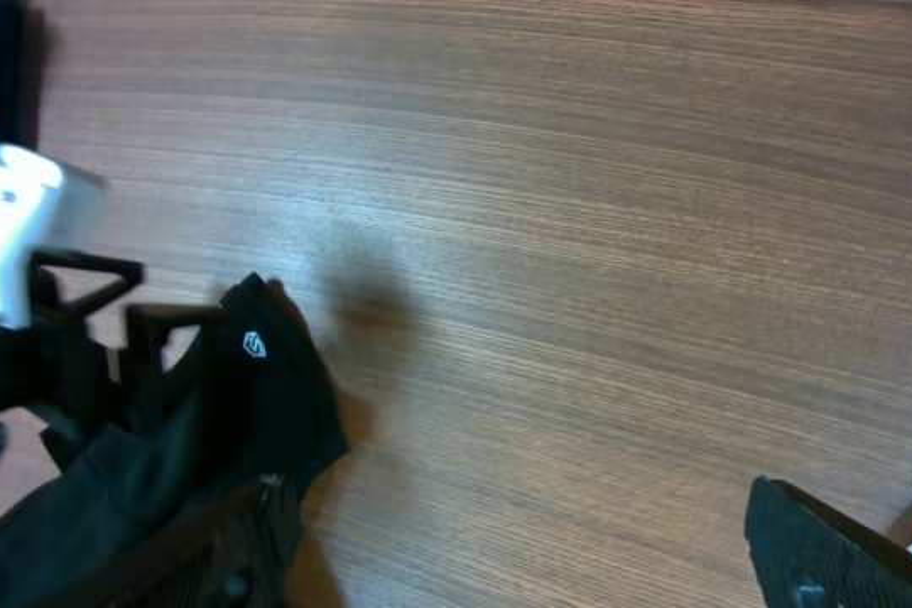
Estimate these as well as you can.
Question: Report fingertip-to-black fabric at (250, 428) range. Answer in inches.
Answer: 13.4 inches in a straight line.

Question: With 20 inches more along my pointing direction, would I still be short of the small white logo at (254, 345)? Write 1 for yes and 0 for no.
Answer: 0

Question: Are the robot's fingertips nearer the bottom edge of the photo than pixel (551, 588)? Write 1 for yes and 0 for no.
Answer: 0.

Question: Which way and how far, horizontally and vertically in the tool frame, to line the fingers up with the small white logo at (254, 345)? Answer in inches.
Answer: You'd move 7.2 inches to the left and 4.3 inches down.

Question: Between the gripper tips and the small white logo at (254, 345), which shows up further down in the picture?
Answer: In the picture, the gripper tips appear further down.

